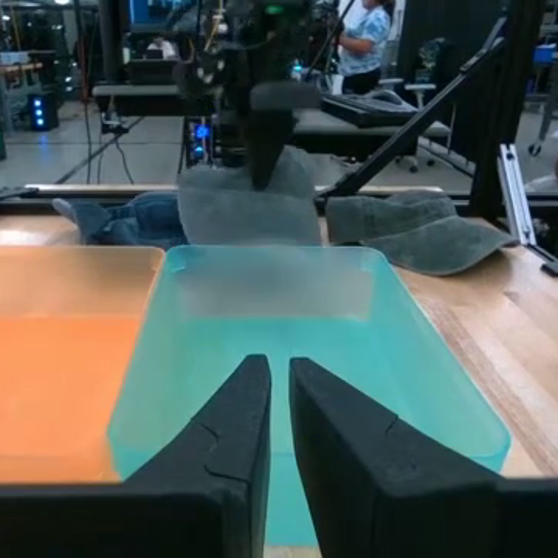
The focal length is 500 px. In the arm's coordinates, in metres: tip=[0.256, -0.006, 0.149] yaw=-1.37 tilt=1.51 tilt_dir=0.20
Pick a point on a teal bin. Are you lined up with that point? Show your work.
Teal bin: pixel (281, 303)
Spot straight below the gripper: below the image
Offset right in the image: about 0.041 m
Offset up in the image: about 0.331 m
Image right, in the arm's axes = (cos(yaw), sin(yaw)) = (cos(-1.37), sin(-1.37)) = (0.199, -0.980)
Image up, in the arm's axes = (-sin(yaw), cos(yaw)) = (0.980, 0.199)
Move = offset right * image right + offset up * image up = 0.041 * (0.199, -0.980) + 0.331 * (0.980, 0.199) = (0.333, 0.026) m
Target = tip + move = (0.256, -0.006) + (0.333, 0.026) = (0.589, 0.020) m
Distance to move = sqrt(0.333^2 + 0.026^2) = 0.334 m
Lined up (within 0.02 m)? 0.334 >= 0.02, so no
